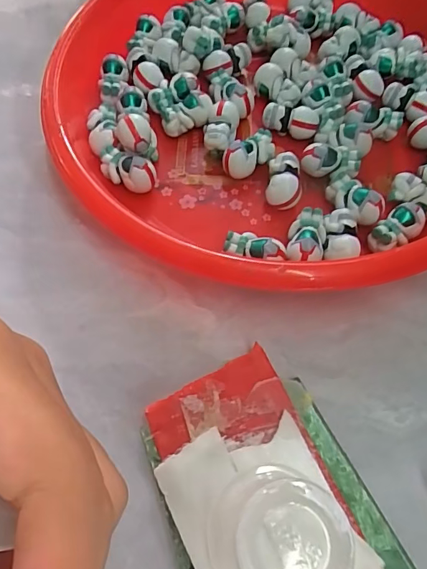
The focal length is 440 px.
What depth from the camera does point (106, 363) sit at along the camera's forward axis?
0.158m

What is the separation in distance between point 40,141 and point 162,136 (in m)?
0.054

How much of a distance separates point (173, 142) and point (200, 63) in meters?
0.045

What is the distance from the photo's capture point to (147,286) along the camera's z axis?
0.561 feet

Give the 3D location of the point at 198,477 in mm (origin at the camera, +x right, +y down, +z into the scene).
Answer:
(-5, 59, 135)

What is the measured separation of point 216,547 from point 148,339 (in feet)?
0.231

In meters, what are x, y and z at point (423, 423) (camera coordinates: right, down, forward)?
(0.073, 0.048, 0.152)

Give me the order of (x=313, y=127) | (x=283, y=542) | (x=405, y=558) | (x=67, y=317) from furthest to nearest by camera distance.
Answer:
1. (x=313, y=127)
2. (x=67, y=317)
3. (x=405, y=558)
4. (x=283, y=542)

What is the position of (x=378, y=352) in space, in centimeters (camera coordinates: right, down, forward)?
(6.1, 2.5, 16.3)

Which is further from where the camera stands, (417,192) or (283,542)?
(417,192)

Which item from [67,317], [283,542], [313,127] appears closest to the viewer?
[283,542]

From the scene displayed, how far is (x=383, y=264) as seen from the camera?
0.145 metres

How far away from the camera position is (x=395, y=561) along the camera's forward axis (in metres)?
0.131

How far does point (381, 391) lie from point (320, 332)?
0.096ft

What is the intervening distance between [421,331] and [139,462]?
4.47 inches

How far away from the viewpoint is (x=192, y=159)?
0.644 feet

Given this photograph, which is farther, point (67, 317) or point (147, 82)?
point (147, 82)

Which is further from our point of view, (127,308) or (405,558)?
(127,308)

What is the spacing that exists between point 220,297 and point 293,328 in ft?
0.099

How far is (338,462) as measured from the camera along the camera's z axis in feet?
0.466

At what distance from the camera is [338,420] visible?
151 mm

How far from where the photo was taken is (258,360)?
0.506 ft

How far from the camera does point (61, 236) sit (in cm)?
18.0
